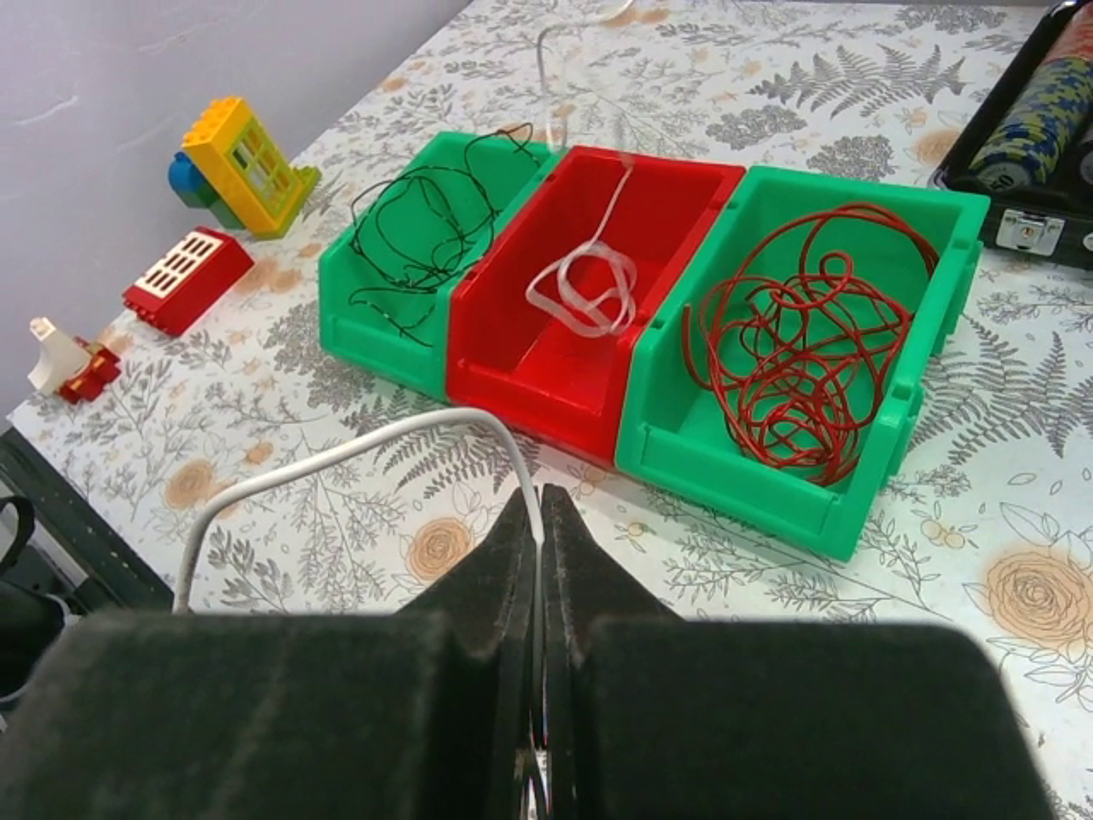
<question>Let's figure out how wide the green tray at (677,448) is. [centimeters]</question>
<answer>11.9 centimeters.</answer>
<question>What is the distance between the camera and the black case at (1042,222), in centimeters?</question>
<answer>35.6 centimeters.</answer>
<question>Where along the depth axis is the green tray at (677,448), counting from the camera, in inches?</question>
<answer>12.8 inches.</answer>
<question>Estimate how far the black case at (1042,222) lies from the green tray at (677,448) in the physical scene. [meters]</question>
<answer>0.238 meters.</answer>
